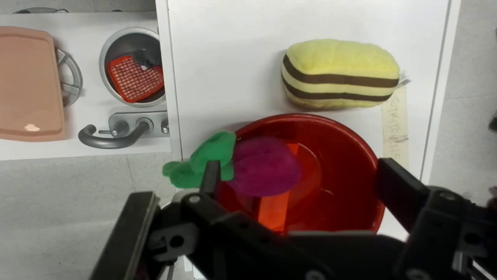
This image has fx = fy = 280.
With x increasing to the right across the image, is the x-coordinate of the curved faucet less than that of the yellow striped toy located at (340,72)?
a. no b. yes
b
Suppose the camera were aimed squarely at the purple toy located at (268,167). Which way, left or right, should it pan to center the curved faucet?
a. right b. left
b
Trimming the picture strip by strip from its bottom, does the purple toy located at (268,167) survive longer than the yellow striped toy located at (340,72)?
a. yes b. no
b
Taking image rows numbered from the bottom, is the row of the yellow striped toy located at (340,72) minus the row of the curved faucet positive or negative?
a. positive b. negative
a
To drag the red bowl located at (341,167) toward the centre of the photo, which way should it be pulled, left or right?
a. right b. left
b
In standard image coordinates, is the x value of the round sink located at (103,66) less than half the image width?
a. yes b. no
a
